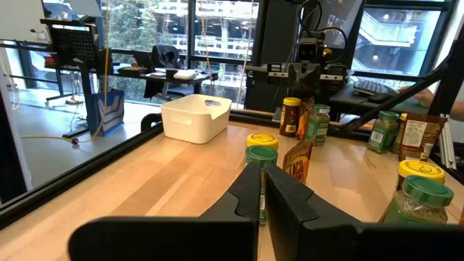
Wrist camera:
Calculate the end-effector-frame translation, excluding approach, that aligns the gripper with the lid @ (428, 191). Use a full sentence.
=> In the plane normal to the approach direction, the tool must move to align with the lid @ (428, 191) by 20.3 centimeters right and 9.2 centimeters down.
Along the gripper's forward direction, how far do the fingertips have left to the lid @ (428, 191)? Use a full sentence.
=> The axial distance from the jaws to the lid @ (428, 191) is 12.3 centimeters.
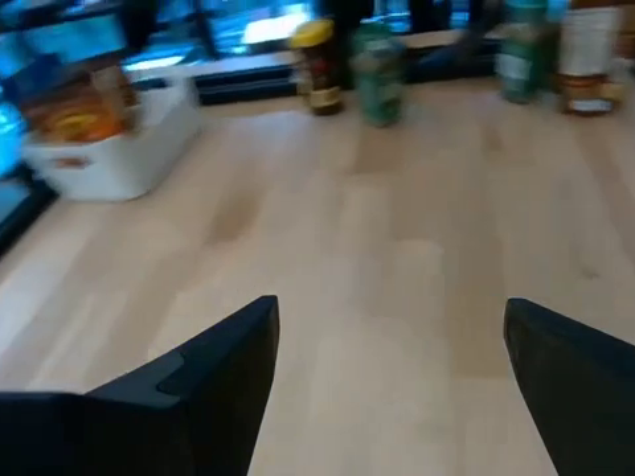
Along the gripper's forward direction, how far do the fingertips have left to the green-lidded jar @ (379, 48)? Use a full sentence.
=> The axial distance from the jaws to the green-lidded jar @ (379, 48) is 40.6 centimeters.
